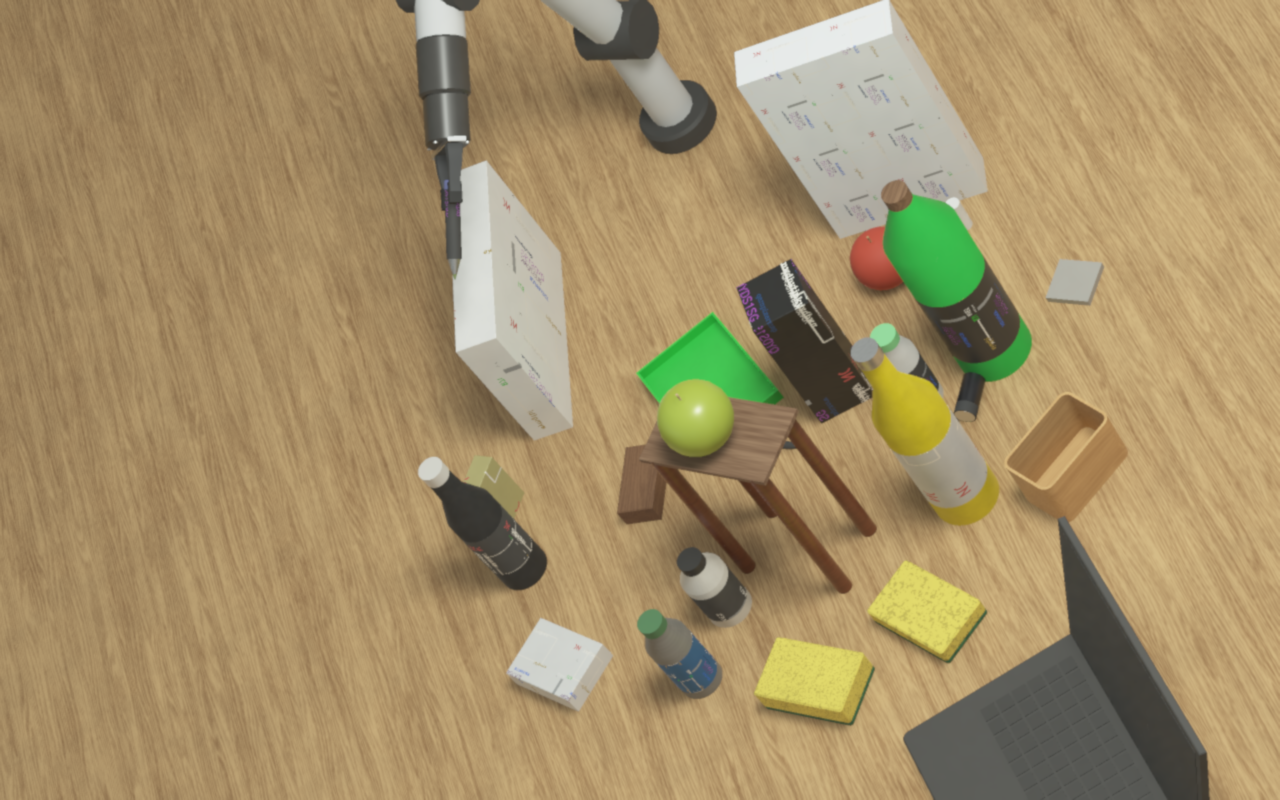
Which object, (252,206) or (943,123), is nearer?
(943,123)

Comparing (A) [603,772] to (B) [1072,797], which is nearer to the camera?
(B) [1072,797]

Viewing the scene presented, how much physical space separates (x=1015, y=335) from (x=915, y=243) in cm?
21.7

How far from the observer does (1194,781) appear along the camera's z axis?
291.6cm

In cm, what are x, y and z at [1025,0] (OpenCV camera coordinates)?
(46.7, -48.4, 372.6)

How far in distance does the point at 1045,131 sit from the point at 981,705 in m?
0.75

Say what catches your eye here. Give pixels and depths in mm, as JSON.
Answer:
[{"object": "bin", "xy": [1066, 456], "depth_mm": 3342}, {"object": "bottle", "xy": [486, 527], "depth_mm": 3480}]

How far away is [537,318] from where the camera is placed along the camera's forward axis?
145.00 inches

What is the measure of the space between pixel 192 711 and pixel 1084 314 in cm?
116.7

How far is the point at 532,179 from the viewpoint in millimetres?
3932

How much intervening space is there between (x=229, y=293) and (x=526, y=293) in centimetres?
56.5

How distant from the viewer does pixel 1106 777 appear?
3.10m

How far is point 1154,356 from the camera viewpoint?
3365mm

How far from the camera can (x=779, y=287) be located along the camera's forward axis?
3.39 meters

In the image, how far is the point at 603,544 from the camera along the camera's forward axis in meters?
3.56

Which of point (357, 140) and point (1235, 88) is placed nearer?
point (1235, 88)

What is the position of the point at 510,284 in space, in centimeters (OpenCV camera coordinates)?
(-15.3, -13.6, 363.3)

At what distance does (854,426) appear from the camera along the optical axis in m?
3.49
